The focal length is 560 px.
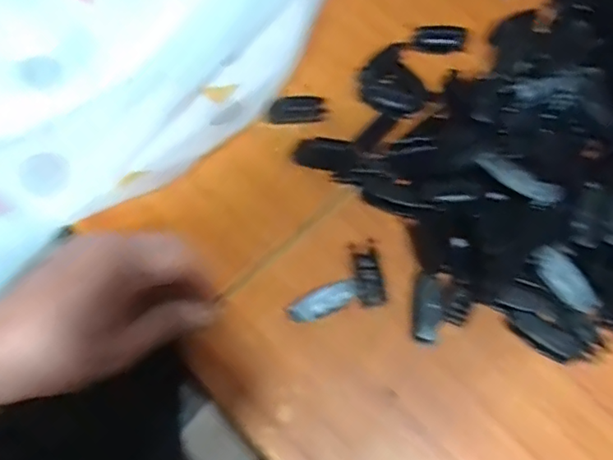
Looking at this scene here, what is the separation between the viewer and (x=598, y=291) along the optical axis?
0.377 m

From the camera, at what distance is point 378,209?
412mm

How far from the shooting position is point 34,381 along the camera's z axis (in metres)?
0.283

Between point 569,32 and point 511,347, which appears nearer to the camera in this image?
point 511,347

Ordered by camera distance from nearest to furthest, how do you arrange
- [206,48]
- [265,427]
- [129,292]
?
[129,292] → [265,427] → [206,48]

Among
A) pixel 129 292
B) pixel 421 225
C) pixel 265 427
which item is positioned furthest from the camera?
pixel 421 225

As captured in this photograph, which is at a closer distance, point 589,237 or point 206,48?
point 589,237

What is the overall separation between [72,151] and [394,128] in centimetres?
24.1

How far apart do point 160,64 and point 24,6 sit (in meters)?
0.109

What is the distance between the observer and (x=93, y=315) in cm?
28.1

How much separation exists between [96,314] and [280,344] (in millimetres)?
131

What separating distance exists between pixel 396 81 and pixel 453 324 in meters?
0.199

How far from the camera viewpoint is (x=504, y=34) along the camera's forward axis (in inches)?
18.29

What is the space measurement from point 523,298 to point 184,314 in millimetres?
223

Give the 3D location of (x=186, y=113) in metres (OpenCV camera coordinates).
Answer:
(-0.095, -0.092, 0.440)

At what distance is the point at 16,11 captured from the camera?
1.371ft

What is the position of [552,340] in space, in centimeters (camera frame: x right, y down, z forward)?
(16.3, 7.3, 37.2)

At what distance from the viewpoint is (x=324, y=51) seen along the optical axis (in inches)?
19.05

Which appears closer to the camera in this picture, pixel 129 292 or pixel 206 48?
pixel 129 292

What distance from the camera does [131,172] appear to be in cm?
41.3

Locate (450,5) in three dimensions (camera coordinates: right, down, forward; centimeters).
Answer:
(13.1, -20.4, 50.4)

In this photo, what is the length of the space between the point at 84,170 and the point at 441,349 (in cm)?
28.2

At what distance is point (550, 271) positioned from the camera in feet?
1.225
